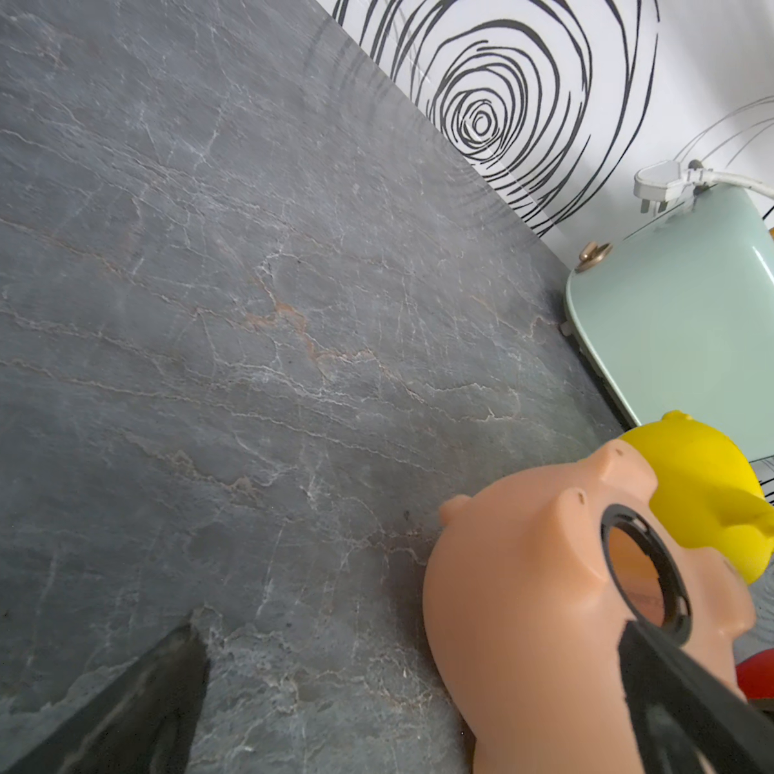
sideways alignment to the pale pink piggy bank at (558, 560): 45 millimetres to the right
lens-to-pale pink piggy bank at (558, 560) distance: 133 millimetres
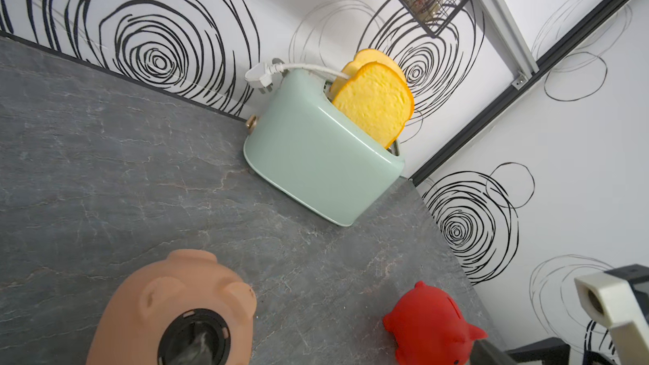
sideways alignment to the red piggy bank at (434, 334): 127 millimetres to the right
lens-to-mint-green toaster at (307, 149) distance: 391 millimetres
